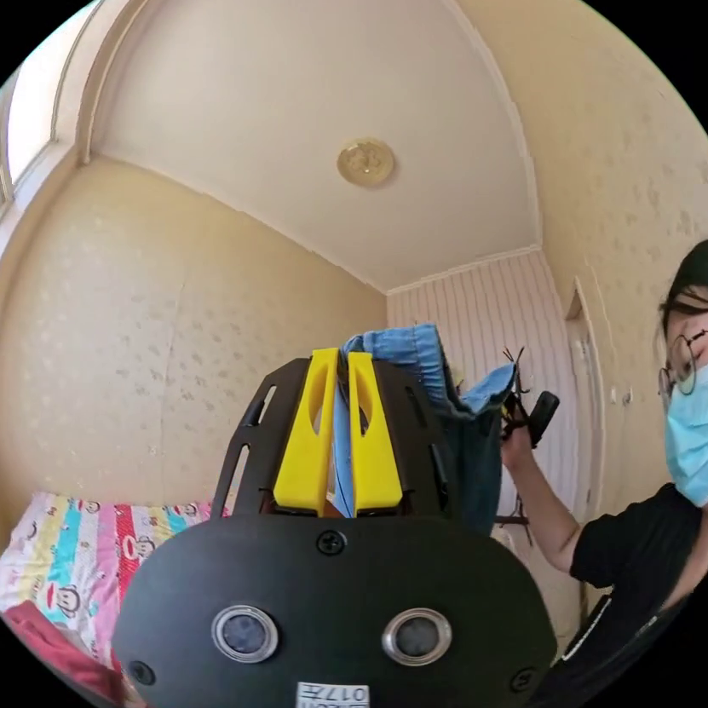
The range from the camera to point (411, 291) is 3.31 m.
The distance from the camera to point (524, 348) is 2.29 m.
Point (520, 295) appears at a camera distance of 2.38 m.
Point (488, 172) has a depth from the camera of 1.49 m.
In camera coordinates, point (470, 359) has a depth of 2.66 m.
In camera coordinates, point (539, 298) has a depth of 2.24 m.
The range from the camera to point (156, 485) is 1.16 m.
